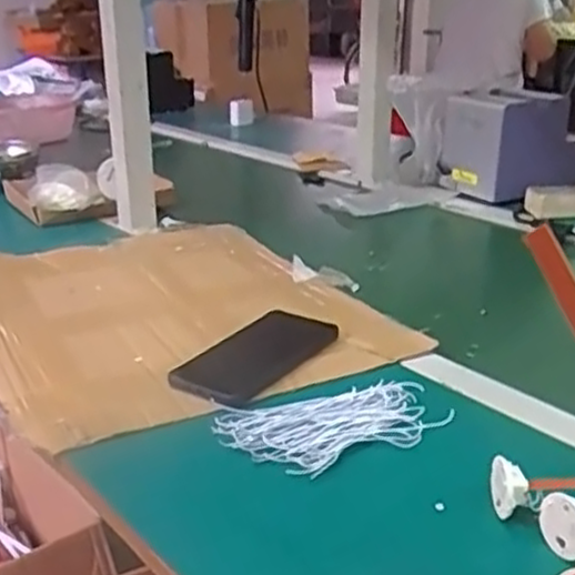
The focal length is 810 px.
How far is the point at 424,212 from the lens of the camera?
1.282 m

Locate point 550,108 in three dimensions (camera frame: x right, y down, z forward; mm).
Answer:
(389, -263, 1249)

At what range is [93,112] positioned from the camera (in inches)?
90.96

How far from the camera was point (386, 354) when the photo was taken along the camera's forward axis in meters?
0.743

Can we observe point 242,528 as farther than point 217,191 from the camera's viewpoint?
No

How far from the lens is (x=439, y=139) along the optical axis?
1322mm

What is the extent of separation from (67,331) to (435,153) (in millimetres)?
732

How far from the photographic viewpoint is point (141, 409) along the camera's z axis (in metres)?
0.652

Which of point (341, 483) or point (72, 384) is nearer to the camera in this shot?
point (341, 483)

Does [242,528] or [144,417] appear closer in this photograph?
[242,528]

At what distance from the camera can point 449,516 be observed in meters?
0.530

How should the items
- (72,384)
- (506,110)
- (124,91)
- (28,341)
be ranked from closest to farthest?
1. (72,384)
2. (28,341)
3. (124,91)
4. (506,110)

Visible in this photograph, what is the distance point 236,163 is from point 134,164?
598mm

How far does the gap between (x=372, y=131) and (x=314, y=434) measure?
88.6 centimetres

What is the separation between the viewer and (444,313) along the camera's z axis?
1267 millimetres

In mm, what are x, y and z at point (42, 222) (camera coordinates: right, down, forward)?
(-358, -94, 1184)

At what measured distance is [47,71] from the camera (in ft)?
7.876

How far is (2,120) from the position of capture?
1859 mm

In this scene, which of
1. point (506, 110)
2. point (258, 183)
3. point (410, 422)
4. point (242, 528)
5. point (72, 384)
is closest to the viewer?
point (242, 528)

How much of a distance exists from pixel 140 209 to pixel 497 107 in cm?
53.8

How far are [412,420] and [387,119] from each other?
0.835 metres

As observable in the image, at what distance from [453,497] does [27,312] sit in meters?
0.516

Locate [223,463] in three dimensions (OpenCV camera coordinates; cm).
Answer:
(-4.6, 12.8, 58.0)
